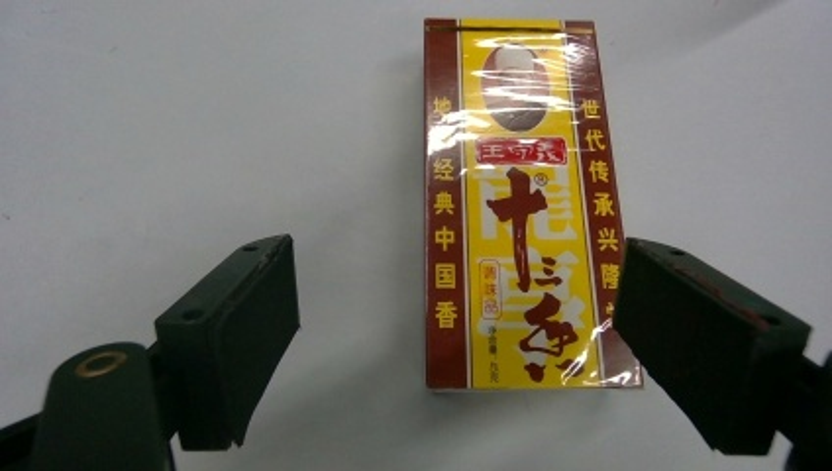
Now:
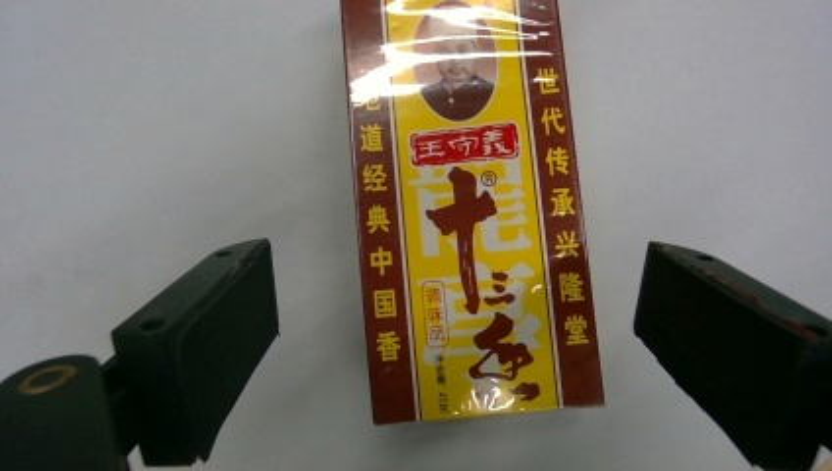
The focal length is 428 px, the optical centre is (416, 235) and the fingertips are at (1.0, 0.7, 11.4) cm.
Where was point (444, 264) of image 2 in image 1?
[500, 246]
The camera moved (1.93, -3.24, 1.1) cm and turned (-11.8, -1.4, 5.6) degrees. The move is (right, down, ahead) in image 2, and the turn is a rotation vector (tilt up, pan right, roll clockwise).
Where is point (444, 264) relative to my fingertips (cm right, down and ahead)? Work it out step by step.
Match in image 1: (500, 246)
Lens distortion: small
With the camera's turn undone = (500, 246) rotated by (11.8, 1.4, -5.6) degrees = (509, 148)
Disparity in y = 148 - 264 = -116 px
Pixels from centre = 148 - 235 = -87 px
Depth = (focal length * move down - pixels from centre * move ahead) / disparity = (428 * (-3.24) - (-87) * 1.1) / (-116) = (-1386.72 - (-95.7)) / (-116) = -1291.02 / (-116) = 11.1 cm
Right of the camera = (x - centre x) * depth / focal length = (444 - 416) * 11.1 / 428 = 0.7 cm
Down from the camera = (y - centre y) * depth / focal length = (264 - 235) * 11.1 / 428 = 0.8 cm
Offset = (right, down, depth) - fingertips = (0.7, 0.8, 11.1) - (1.0, 0.7, 11.4) = (-0.3, 0.1, -0.3) cm
Between the fingers? yes
